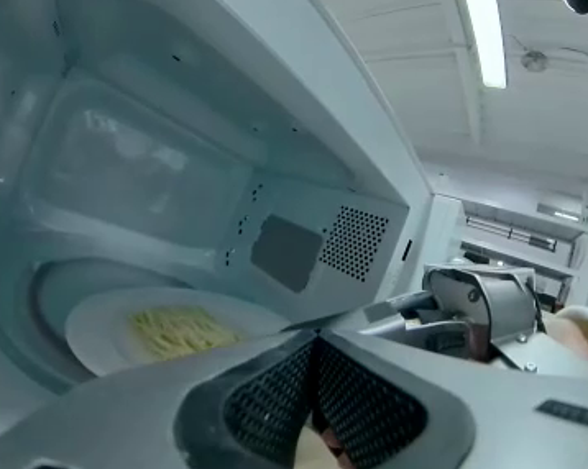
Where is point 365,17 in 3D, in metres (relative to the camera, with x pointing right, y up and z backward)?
(0.654, 2.106, -1.815)

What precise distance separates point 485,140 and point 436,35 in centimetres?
174.7

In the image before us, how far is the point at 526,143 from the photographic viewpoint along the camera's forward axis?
7.312ft

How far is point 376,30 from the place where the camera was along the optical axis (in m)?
1.917

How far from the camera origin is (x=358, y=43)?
7.226ft

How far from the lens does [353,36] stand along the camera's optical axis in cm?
213.6

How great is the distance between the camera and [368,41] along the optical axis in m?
2.116

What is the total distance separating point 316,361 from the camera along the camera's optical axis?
0.334 ft

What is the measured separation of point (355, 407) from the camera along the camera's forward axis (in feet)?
0.265

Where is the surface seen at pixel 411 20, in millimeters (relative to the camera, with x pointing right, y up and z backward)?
(1029, 1934, -1611)

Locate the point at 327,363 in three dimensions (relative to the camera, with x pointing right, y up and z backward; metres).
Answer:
(0.013, -0.054, -0.097)

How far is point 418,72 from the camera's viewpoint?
7.266 ft

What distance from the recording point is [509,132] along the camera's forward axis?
7.342 feet
